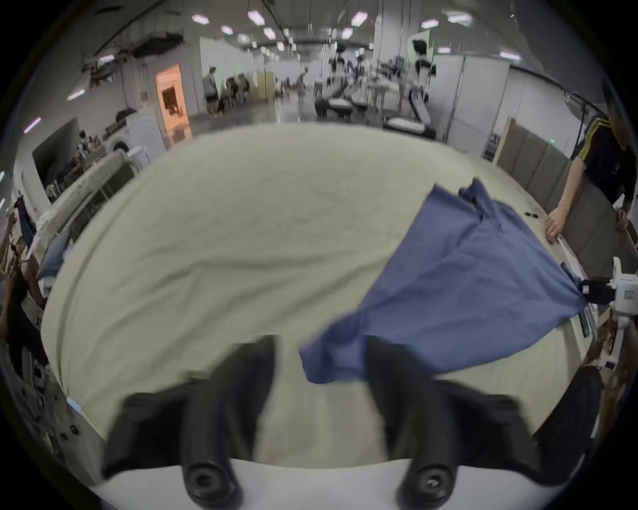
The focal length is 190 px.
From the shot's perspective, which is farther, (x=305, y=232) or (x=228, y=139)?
(x=228, y=139)

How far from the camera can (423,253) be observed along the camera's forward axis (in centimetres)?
25.7

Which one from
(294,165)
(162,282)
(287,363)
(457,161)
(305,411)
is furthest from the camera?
(457,161)

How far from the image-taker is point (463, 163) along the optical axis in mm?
624

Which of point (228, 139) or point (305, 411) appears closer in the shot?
point (305, 411)

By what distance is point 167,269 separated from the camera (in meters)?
0.23

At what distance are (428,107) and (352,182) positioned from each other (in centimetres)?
421.9

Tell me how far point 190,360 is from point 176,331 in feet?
0.14

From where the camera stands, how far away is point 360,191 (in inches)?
14.30

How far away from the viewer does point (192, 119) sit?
444.5 centimetres

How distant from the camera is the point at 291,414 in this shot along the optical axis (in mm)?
137

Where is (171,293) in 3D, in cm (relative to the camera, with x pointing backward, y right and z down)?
(-20.4, -20.1, 5.1)

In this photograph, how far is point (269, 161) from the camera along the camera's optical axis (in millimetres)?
458

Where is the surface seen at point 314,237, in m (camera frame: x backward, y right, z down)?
(-0.275, -0.007, -0.027)

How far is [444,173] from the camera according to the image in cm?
49.1

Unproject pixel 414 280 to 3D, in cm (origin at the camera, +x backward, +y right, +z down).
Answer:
(-20.8, 11.4, 3.0)

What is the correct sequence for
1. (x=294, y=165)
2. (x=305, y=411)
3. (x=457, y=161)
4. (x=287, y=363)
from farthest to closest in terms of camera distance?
(x=457, y=161) → (x=294, y=165) → (x=287, y=363) → (x=305, y=411)

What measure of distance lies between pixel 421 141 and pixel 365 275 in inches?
35.93

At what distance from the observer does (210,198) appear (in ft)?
1.13

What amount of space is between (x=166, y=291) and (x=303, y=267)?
0.651 feet

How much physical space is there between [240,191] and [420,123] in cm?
269.8

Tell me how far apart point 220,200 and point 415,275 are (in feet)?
1.21

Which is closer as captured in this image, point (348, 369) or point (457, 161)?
point (348, 369)
